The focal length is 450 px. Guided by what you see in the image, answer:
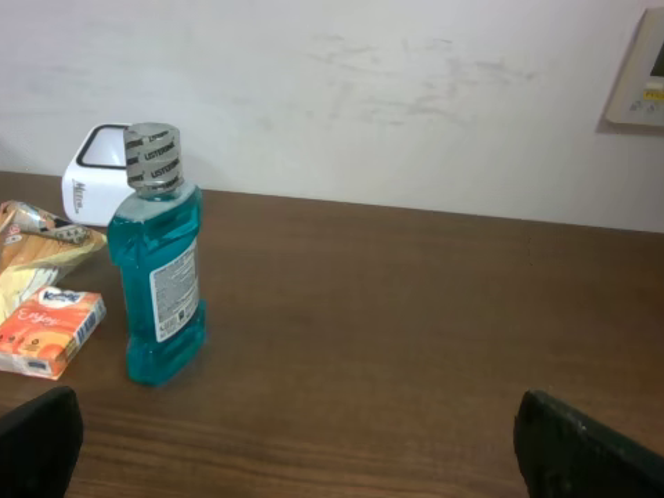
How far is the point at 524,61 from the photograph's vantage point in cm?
54.3

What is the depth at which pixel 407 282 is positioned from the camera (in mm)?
467

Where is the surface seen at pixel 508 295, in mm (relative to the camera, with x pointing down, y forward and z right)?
(47, 466, 176)

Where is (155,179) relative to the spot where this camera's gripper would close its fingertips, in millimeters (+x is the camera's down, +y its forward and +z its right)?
(-75, 161, -96)

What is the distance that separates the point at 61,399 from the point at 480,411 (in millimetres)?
304

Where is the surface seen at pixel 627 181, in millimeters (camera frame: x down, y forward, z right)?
(-88, 613, 384)

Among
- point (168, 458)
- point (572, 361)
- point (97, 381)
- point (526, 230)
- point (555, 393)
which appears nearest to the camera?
point (168, 458)

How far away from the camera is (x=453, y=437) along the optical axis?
30.4 centimetres

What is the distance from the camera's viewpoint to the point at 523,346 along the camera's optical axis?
1.304ft

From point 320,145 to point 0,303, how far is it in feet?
1.32

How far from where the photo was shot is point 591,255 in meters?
0.57

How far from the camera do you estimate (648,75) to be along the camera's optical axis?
54.6 centimetres

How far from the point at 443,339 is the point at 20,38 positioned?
2.019ft

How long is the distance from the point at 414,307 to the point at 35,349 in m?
0.31

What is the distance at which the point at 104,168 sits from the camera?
0.49m

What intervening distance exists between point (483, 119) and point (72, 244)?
487mm

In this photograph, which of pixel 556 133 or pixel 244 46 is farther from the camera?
pixel 556 133

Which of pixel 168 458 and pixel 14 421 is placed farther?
pixel 168 458

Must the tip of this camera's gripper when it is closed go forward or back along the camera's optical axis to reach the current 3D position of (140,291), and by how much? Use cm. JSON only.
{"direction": "forward", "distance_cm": 17.7}

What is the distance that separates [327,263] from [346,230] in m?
0.09

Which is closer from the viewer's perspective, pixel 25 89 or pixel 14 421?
pixel 14 421

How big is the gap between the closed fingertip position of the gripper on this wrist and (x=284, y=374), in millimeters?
251

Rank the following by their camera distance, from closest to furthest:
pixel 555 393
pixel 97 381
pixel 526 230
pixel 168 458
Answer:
pixel 168 458, pixel 97 381, pixel 555 393, pixel 526 230

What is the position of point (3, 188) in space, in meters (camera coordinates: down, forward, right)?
(-0.081, 0.562, -0.439)

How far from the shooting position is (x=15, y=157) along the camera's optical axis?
0.61 m

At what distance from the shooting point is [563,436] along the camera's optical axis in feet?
0.27

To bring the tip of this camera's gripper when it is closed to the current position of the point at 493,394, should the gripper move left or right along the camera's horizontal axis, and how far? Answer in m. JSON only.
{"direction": "right", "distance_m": 0.127}
